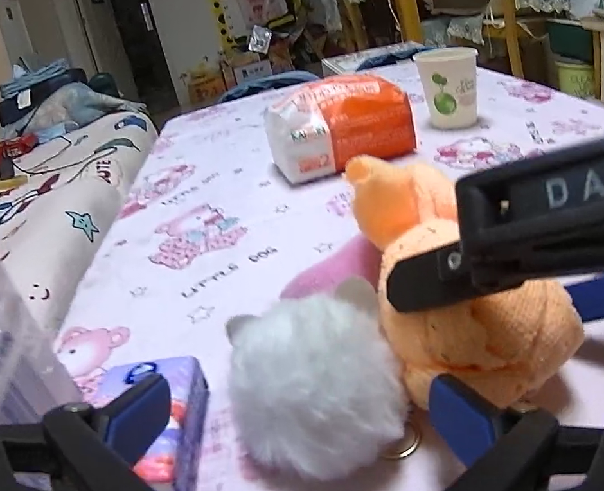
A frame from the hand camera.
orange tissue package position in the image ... (343, 127)
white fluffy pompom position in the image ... (314, 391)
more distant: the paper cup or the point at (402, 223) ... The paper cup.
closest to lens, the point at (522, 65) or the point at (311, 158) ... The point at (311, 158).
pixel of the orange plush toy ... (484, 326)
